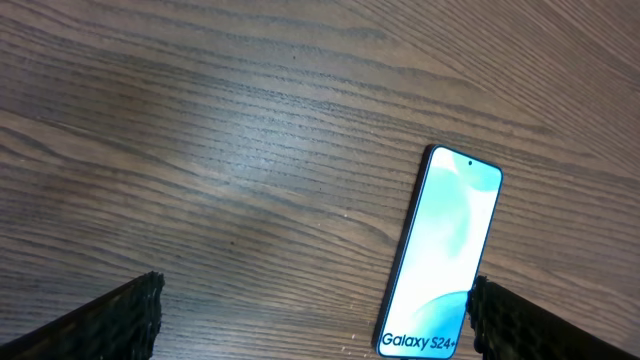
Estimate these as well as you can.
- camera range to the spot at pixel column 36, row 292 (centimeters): 15.6
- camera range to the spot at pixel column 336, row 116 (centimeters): 20.6
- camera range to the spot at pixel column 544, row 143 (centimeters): 28.5
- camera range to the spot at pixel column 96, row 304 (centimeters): 7.4
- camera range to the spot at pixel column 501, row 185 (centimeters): 25.5
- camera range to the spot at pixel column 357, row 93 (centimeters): 21.1
